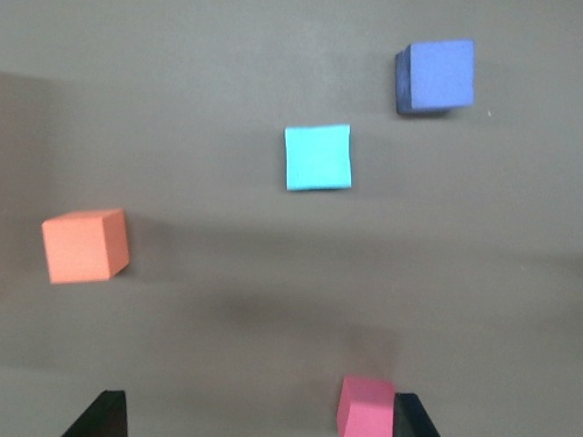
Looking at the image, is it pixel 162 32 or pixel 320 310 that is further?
pixel 320 310

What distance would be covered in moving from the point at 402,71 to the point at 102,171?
33.2 cm

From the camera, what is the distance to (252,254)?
0.508m

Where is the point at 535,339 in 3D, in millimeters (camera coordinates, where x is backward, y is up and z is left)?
(-529, -144, -289)

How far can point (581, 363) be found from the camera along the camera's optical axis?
534 mm

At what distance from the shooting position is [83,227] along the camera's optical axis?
440mm

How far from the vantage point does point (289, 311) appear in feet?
1.704

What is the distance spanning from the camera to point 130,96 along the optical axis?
47.8 centimetres

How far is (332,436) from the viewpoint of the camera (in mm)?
547

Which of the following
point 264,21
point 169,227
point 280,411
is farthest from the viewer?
point 280,411

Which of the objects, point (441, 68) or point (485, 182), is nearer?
point (441, 68)

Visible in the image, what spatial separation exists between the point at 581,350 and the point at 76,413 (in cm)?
61.3

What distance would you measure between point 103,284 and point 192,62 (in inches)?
10.49

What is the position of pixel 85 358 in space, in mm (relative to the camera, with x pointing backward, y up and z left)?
(-526, -166, 244)

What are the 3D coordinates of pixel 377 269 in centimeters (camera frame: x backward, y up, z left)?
(-51.2, -5.8, -9.7)

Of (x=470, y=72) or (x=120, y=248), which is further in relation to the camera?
(x=120, y=248)

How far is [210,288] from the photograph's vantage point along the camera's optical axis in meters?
0.514

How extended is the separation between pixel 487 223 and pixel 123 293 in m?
0.421

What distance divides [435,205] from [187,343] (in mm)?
325

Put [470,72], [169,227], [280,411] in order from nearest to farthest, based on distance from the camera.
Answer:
[470,72] < [169,227] < [280,411]

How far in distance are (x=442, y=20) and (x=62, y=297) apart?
0.515 meters

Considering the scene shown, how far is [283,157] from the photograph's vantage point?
1.610 feet

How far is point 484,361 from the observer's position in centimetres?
53.3
